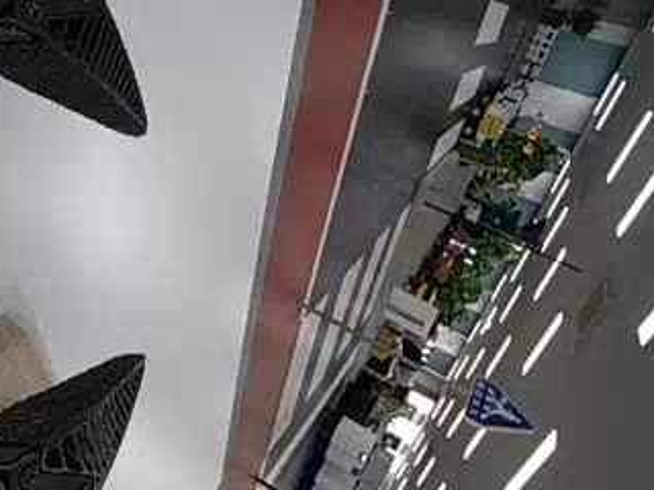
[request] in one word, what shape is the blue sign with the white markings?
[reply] pentagon
[request] Estimate depth: the spot at column 581, row 131. A rough figure will do. Say it as you would aloud.
[reply] One thousand eighty-one centimetres
[request] Tell me: the red floor strip at pixel column 307, row 194 or the spot at column 603, row 356, which is nearer the camera?
[reply] The red floor strip at pixel column 307, row 194
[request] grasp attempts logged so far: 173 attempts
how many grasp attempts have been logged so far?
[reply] 173 attempts
[request] Find the distance between the smooth white table at pixel column 123, row 225 and the camera. A rough figure will do. Say it as you would aloud.
[reply] Thirty-seven centimetres
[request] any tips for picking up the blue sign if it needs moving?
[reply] grip it gently by the edges
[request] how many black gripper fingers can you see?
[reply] there are two black gripper fingers.
[request] Say the depth of the spot at column 158, row 352. A rough figure will do. Say it as you would aloud.
[reply] Fifty-one centimetres
